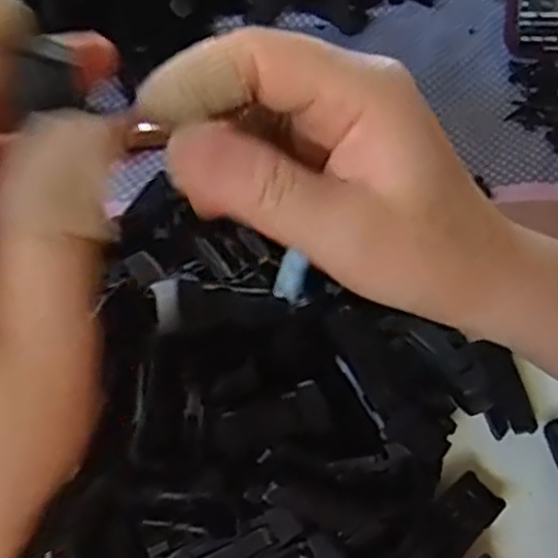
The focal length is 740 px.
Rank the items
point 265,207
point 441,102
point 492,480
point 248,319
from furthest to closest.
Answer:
point 441,102, point 492,480, point 248,319, point 265,207

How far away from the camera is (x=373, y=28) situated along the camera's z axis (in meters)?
0.49

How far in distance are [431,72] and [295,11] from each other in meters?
0.10

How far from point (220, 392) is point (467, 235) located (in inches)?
3.88

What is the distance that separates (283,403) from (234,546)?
0.156ft

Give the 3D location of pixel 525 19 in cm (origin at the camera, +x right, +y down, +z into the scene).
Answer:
(16.0, -16.9, 46.2)

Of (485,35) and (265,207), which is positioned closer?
(265,207)

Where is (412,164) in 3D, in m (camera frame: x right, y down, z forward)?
(0.036, -0.031, 0.195)

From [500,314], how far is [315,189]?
0.07m

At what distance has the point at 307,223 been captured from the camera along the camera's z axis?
0.19m

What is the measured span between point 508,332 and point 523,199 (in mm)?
186

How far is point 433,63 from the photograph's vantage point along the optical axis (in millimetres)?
471

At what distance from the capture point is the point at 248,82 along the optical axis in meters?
0.20

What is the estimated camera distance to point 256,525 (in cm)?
23.8

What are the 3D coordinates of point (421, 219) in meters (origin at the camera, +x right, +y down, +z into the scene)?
(0.039, -0.016, 0.196)

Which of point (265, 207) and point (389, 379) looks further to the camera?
point (389, 379)

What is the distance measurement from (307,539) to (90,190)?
133 mm

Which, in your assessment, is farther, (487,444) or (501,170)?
(501,170)

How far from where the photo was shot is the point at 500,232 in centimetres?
21.0

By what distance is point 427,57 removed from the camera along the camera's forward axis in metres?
0.47

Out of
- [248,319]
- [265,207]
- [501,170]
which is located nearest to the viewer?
[265,207]

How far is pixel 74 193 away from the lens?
0.17 metres

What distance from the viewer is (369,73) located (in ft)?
0.65
